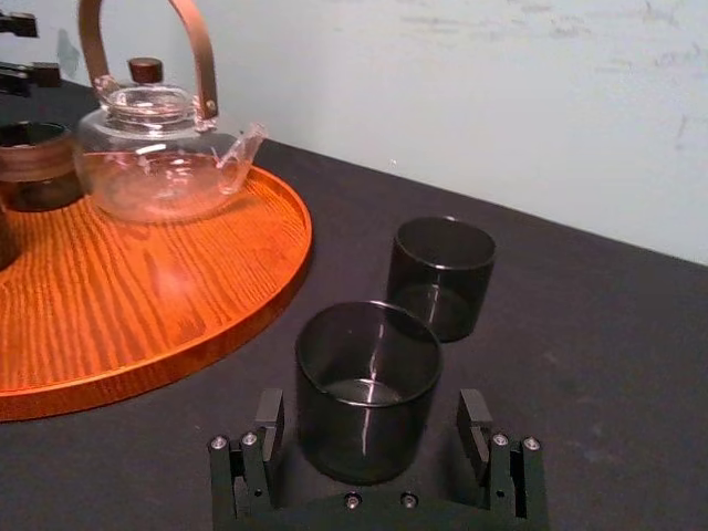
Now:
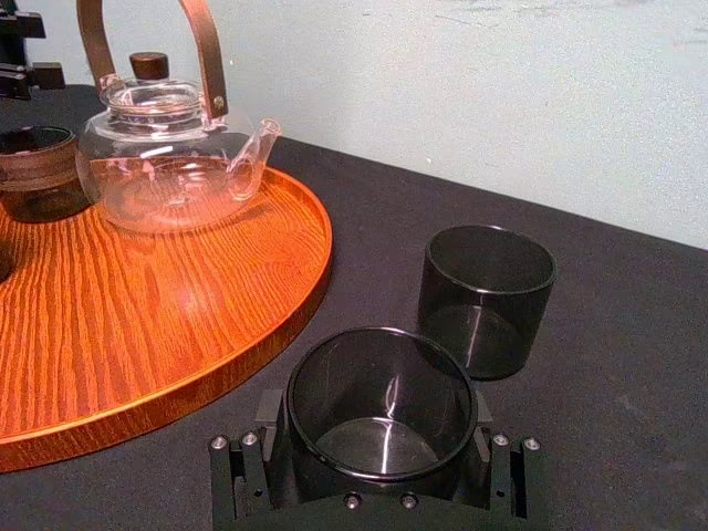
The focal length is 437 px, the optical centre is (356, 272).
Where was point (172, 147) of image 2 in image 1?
[165, 145]
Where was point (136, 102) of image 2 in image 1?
[131, 102]
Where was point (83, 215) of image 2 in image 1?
[77, 205]
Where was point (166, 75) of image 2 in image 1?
[160, 80]
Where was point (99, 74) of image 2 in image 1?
[95, 75]
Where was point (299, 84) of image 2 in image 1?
[274, 88]
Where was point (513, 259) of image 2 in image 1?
[464, 244]
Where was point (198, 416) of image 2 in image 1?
[206, 371]
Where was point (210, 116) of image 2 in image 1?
[203, 118]
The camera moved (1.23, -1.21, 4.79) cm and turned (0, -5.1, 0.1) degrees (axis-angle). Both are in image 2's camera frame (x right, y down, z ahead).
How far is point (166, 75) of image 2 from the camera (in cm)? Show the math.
Match in image 1: (160, 80)
Lens distortion: small
With the camera's turn undone = (160, 80) rotated by (0, 5.1, -0.1) degrees = (205, 87)
Parallax in x = 205 - 166 = 39 px
Pixels from centre = 205 - 356 = -151 px
Depth = (focal length * move right - pixels from centre * move ahead) / parallax = (437 * 1.23 - (-151) * 4.79) / 39 = (537.51 - (-723.29)) / 39 = 1260.8 / 39 = 32.3 cm
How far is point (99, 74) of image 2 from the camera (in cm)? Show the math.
Match in image 1: (95, 75)
Lens distortion: small
With the camera's turn undone = (95, 75) rotated by (0, 5.1, -0.1) degrees = (145, 85)
Parallax in x = 145 - 99 = 46 px
Pixels from centre = 145 - 356 = -211 px
Depth = (focal length * move right - pixels from centre * move ahead) / parallax = (437 * 1.23 - (-211) * 4.79) / 46 = (537.51 - (-1010.69)) / 46 = 1548.2 / 46 = 33.7 cm
